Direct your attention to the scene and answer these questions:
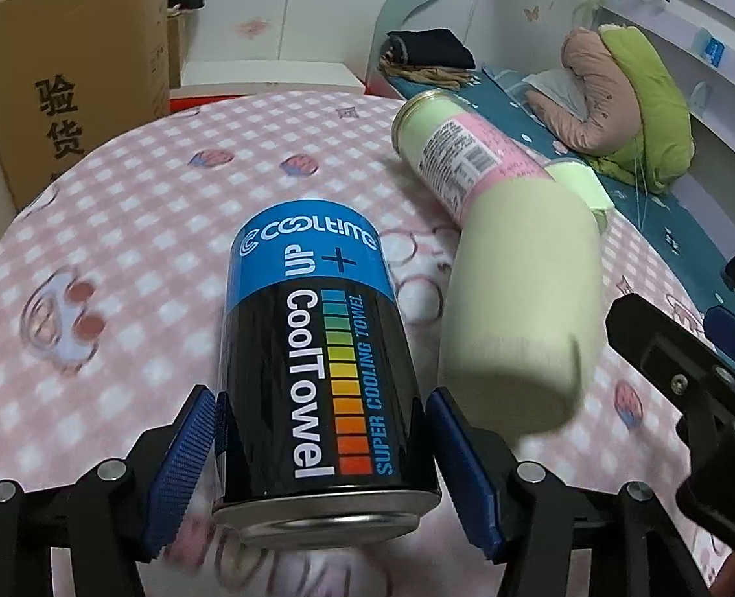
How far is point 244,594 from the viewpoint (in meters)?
0.11

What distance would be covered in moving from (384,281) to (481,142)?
14.6cm

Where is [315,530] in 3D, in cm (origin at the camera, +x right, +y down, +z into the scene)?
(-1.1, 5.6, 8.4)

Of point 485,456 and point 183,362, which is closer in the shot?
point 485,456

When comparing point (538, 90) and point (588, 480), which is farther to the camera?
point (538, 90)

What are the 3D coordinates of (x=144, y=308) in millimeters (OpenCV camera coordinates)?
(-111, 5, 178)

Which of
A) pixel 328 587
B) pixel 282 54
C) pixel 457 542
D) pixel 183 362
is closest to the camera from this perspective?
pixel 328 587

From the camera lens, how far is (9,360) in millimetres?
136

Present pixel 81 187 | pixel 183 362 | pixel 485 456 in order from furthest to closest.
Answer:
pixel 81 187 > pixel 183 362 > pixel 485 456

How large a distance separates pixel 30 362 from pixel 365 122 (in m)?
0.34

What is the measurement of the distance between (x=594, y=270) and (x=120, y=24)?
0.92 meters

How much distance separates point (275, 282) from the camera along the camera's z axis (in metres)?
0.12

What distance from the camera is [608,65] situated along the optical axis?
112.1cm

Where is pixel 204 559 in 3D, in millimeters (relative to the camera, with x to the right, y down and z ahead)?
(-56, 96, 114)

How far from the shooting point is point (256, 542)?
9.5cm

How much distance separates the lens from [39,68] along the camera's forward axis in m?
0.55

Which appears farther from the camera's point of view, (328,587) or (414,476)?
(328,587)

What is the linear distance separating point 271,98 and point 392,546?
1.297 ft

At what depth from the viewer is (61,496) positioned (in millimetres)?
60

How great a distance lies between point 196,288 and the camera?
0.637 ft

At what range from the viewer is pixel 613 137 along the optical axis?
116.4cm

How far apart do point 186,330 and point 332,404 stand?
0.11 m

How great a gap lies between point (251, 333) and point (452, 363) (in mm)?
74
